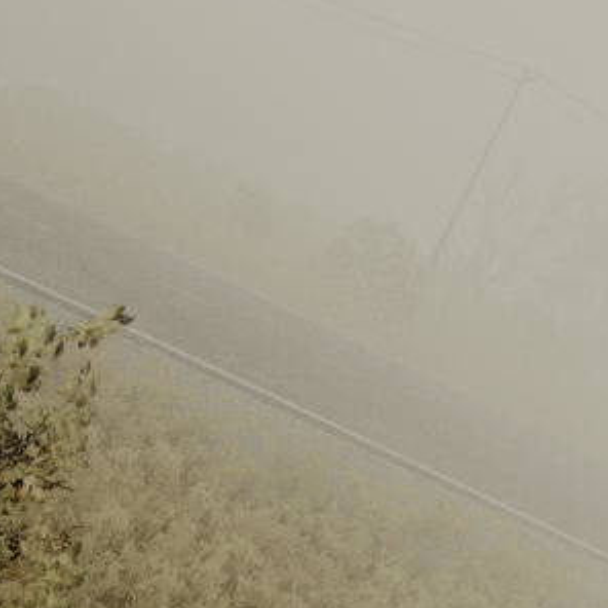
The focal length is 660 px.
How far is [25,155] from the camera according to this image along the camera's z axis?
84.8 feet

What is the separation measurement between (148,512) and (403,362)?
14851 millimetres

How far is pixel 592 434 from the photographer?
88.5 ft

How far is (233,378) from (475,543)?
20.5 feet

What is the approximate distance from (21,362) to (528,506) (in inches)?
648

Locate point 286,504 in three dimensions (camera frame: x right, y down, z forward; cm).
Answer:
(-33, 338, 1233)

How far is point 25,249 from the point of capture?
1682 centimetres

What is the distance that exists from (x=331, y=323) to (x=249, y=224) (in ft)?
30.6

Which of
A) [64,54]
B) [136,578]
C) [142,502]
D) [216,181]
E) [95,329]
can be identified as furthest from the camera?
[64,54]

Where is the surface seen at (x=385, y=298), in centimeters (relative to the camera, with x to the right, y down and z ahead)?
(321, -40, 2682)

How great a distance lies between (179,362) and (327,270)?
14905 mm

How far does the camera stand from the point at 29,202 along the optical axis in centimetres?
2021

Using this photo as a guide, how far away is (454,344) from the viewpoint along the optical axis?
29.9m

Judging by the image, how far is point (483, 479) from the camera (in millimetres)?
17664

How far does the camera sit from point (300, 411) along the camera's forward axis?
53.4 feet

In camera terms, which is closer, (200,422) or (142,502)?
(142,502)

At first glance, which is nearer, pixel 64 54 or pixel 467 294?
pixel 467 294

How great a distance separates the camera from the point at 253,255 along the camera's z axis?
88.4 ft

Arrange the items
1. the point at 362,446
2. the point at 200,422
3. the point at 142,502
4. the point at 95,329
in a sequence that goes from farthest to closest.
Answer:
the point at 362,446
the point at 200,422
the point at 142,502
the point at 95,329

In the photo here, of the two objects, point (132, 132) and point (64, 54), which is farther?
point (64, 54)

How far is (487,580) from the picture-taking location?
13435 millimetres
